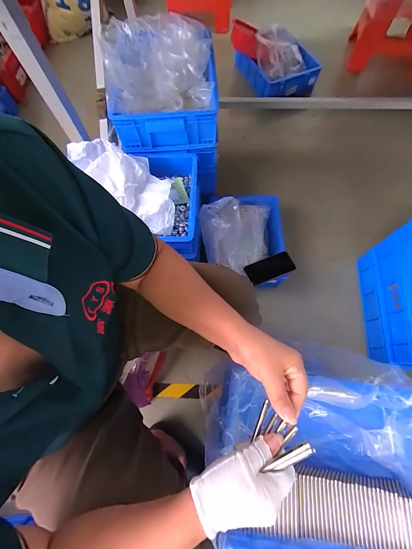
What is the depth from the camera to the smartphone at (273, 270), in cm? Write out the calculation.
Edge pixels: (247, 277), (291, 259)
Actual span across the view ≈ 15.8 cm
Span in pixels = √((291 − 247)² + (277 − 259)²) = 48 px
Focal length ≈ 230 px
Depth = focal length × actual span ÷ span in pixels = 230 × 15.8 ÷ 48 = 75.7 cm
